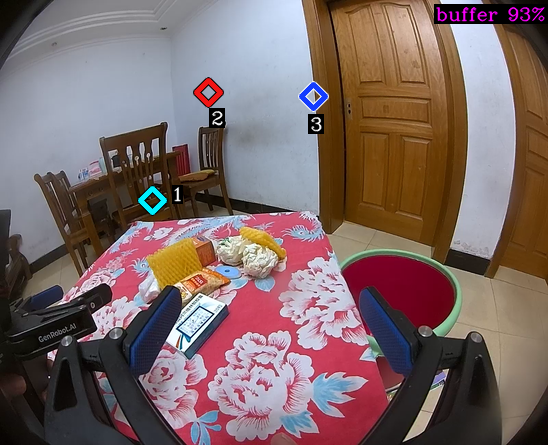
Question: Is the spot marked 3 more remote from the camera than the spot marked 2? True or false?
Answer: false

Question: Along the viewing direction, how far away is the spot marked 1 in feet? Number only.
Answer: 3.7

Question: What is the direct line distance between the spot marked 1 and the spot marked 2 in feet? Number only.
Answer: 4.7

